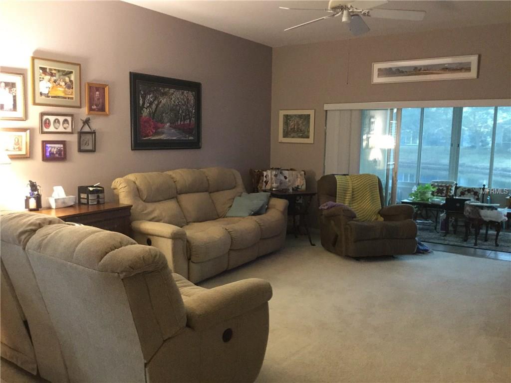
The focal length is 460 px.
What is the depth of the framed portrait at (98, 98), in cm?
473.7
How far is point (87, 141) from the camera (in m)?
4.71
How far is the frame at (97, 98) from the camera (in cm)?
473.7
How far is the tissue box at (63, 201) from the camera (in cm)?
447.9
